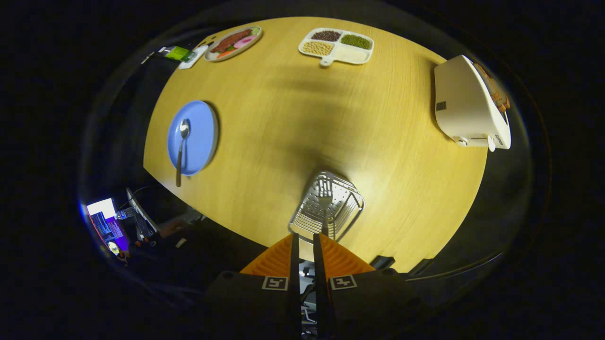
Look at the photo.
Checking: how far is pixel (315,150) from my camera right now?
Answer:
~11.0 inches
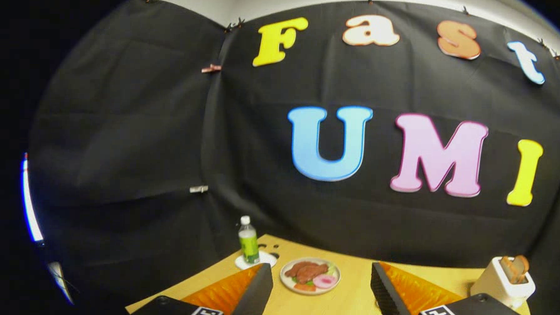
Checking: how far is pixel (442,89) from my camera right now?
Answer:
~21.8 inches
